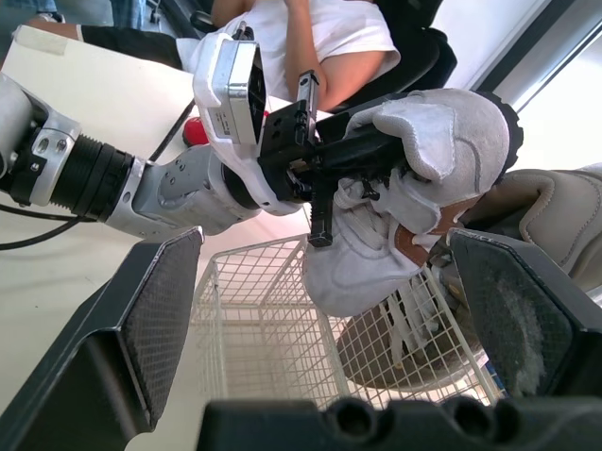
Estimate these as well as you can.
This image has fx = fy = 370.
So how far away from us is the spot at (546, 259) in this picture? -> Approximately 7.4 cm
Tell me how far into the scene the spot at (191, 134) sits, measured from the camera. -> Approximately 48.2 cm
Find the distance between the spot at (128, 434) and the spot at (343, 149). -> Approximately 15.2 cm
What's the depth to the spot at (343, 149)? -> Approximately 18.7 cm
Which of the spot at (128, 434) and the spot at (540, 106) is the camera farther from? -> The spot at (540, 106)
